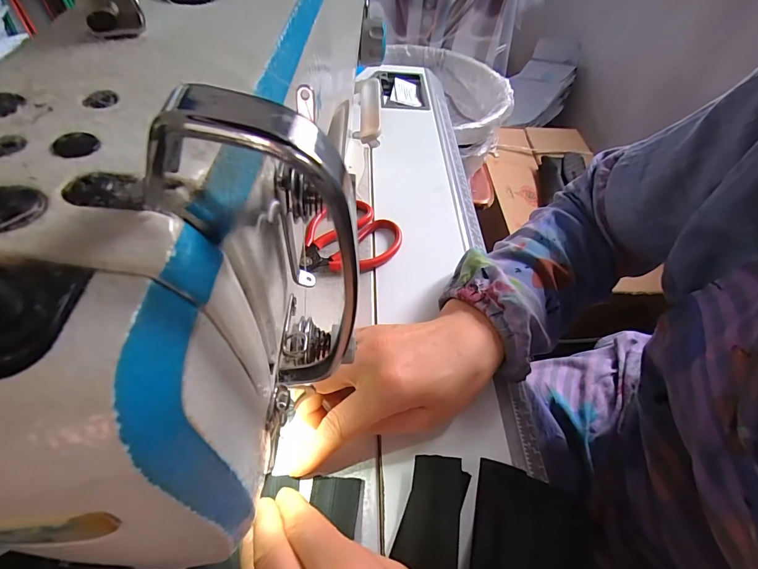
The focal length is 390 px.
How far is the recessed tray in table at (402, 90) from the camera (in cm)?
58.8
